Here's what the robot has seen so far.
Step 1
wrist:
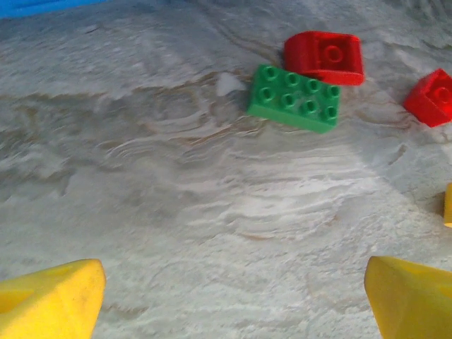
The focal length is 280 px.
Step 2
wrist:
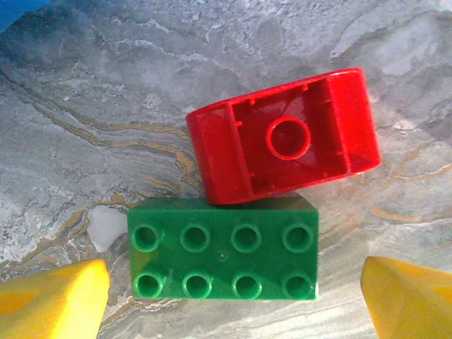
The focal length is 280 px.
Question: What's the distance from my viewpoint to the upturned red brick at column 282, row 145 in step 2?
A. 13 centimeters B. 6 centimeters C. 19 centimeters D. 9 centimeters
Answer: D

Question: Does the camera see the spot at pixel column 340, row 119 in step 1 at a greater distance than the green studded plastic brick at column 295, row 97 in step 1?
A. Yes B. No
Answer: A

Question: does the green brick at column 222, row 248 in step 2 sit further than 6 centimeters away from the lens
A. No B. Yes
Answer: B

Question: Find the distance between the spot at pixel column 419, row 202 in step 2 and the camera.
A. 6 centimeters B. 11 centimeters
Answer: B

